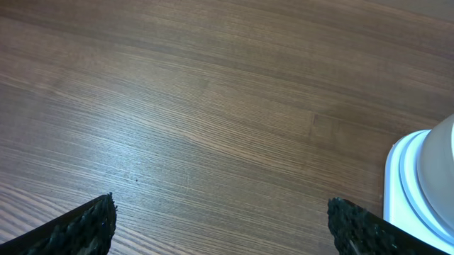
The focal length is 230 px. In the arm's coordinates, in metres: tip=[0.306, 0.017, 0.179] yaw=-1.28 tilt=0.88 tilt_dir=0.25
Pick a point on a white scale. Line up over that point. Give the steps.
White scale: pixel (408, 212)
Where the gripper would land: (217, 223)
Gap right in the image ≈ 0.220 m
Gap up in the image ≈ 0.011 m
Image right, in the arm's axes = (cos(yaw), sin(yaw)) = (cos(-1.28), sin(-1.28)) = (0.287, -0.958)
Image up, in the arm's axes = (-sin(yaw), cos(yaw)) = (0.958, 0.287)
Move = gap right × image right + gap up × image up = 0.220 × (0.287, -0.958) + 0.011 × (0.958, 0.287) = (0.074, -0.208) m
New position = tip + move = (0.306, 0.017) + (0.074, -0.208) = (0.380, -0.191) m
Distance to move = √(0.074² + (-0.208)²) = 0.221 m
Already lined up (within 0.02 m)? 0.221 ≥ 0.02, so no
